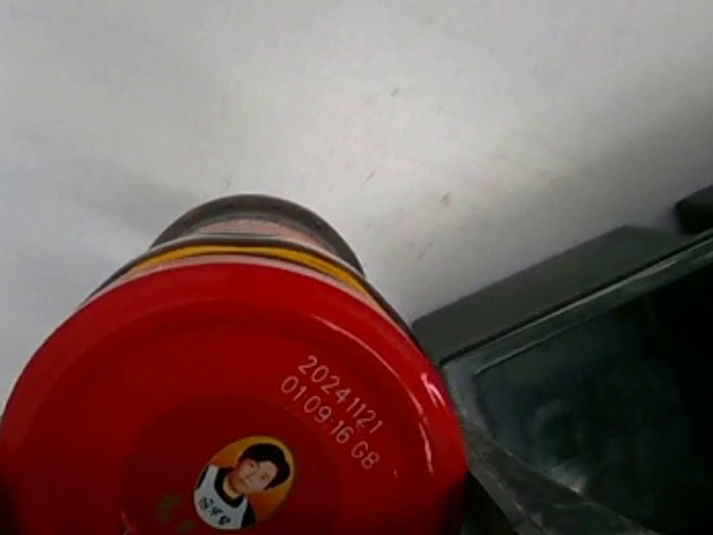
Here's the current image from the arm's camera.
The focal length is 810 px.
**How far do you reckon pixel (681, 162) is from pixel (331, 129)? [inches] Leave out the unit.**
5.8

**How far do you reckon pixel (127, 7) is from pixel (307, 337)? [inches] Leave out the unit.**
9.4

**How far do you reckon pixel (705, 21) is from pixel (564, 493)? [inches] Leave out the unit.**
11.7

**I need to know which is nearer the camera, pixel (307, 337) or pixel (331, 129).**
pixel (307, 337)

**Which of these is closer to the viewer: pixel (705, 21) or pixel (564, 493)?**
pixel (564, 493)

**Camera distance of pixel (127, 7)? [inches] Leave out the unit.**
11.8

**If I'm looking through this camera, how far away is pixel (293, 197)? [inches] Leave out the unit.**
12.7

